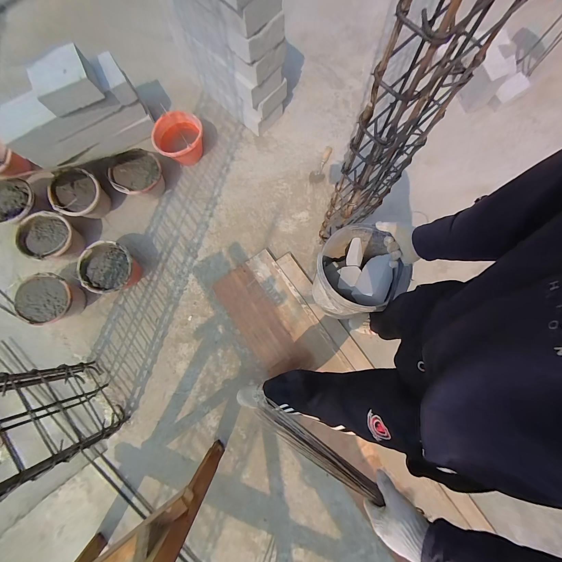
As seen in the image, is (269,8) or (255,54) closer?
(269,8)

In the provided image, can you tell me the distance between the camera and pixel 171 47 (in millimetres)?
1469

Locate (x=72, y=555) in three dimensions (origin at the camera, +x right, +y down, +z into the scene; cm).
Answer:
(-81.9, 107.9, 101.9)

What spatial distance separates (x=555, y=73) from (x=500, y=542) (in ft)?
6.714

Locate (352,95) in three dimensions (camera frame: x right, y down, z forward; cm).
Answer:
(38.8, -100.4, 140.2)

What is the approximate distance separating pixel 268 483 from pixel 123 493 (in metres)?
0.609

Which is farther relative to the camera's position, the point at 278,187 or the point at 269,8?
the point at 278,187

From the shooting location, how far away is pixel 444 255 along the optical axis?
20.15 inches

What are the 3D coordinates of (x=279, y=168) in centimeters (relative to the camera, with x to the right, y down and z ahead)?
(-1.0, -60.2, 138.4)

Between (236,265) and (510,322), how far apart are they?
1146mm

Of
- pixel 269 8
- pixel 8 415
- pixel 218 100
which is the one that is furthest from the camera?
pixel 218 100

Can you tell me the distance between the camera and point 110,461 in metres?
1.115

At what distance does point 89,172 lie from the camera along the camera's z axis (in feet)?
4.143

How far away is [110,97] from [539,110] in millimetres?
2120

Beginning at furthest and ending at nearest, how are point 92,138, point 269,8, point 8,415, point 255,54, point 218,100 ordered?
point 218,100, point 92,138, point 255,54, point 269,8, point 8,415

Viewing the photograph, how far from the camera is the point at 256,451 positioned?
116.2cm

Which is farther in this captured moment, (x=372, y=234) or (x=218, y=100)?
(x=218, y=100)

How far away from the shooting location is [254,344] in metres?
1.208

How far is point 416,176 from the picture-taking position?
4.398ft

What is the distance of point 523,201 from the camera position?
29.4 centimetres

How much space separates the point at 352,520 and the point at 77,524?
1144 mm

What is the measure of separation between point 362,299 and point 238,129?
115.1 cm

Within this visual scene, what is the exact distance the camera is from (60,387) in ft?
3.464
